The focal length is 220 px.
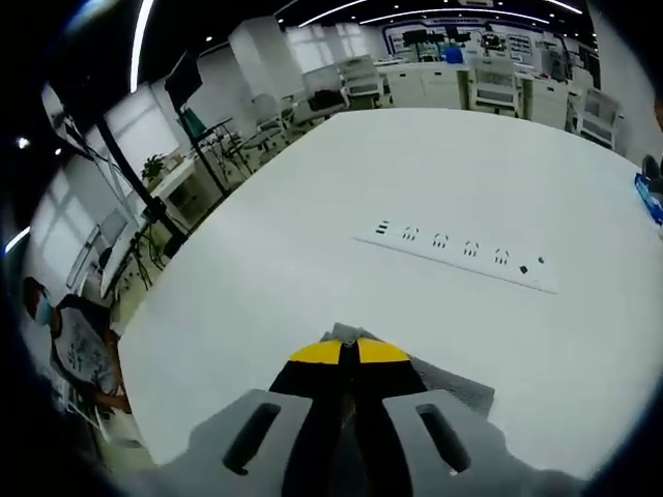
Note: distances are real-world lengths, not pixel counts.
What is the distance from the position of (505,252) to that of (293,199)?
0.40 metres

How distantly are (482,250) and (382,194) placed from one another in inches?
7.65

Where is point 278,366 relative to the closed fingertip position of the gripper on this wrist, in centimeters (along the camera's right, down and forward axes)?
(-8.7, 8.8, 9.2)

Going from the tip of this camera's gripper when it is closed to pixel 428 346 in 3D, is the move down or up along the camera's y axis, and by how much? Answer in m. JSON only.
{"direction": "down", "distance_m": 0.047}

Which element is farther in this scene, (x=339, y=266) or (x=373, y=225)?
(x=373, y=225)

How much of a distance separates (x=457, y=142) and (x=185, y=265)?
707 millimetres

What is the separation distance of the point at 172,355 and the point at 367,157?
0.58 meters

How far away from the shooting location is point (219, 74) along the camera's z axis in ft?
9.83

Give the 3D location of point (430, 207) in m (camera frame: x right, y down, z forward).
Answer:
(0.134, -0.055, 0.315)

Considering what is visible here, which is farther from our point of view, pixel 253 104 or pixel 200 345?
pixel 253 104

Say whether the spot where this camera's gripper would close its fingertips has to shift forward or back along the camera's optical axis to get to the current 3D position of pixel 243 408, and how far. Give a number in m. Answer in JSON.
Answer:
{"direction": "back", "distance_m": 0.079}

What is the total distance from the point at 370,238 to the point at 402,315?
0.409 ft

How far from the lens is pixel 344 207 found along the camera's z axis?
37.6 cm

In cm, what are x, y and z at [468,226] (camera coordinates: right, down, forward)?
(17.4, -2.4, 26.9)

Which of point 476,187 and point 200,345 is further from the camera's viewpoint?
point 476,187

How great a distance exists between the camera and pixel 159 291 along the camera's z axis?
40.2cm

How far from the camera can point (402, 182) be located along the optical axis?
1.237 ft

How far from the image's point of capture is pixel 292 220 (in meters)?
0.40

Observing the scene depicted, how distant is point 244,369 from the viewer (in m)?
0.23

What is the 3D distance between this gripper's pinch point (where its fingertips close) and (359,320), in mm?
110

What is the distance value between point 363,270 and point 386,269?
31 millimetres

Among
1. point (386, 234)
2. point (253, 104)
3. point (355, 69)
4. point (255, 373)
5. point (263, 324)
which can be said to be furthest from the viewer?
point (253, 104)

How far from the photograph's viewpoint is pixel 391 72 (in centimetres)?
191.1

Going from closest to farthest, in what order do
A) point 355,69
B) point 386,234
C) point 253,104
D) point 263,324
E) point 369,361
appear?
1. point 369,361
2. point 263,324
3. point 386,234
4. point 355,69
5. point 253,104

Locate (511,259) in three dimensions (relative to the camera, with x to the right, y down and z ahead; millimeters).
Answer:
(210, 20, 215)

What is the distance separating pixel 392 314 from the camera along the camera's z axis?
8.94 inches

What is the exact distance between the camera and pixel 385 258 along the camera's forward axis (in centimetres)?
27.9
